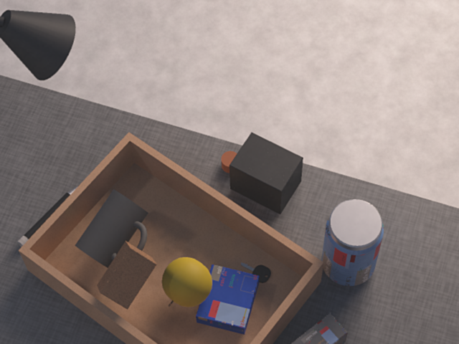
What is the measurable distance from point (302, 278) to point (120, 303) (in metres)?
0.270

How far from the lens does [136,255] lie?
60.85 inches

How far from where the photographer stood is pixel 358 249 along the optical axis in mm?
1543

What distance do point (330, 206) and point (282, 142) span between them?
2.813 feet

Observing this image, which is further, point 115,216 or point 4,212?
point 4,212

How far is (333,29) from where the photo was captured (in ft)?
8.966

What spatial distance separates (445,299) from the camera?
1645mm

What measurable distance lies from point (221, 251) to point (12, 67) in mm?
1204

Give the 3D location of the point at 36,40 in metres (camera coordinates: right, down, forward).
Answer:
(-0.282, -0.192, 1.559)

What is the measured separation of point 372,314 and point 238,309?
0.207m

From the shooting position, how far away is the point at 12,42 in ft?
5.118

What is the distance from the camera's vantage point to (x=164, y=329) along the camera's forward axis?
1.628 m

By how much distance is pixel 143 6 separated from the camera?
2.781 metres

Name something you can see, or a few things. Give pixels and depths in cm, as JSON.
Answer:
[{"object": "box", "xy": [126, 275], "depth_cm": 154.5}]

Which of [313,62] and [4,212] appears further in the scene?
[313,62]

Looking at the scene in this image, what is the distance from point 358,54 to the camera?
8.842ft

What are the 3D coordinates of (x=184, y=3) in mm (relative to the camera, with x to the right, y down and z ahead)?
(-117, -438, 2782)

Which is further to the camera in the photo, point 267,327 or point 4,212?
point 4,212
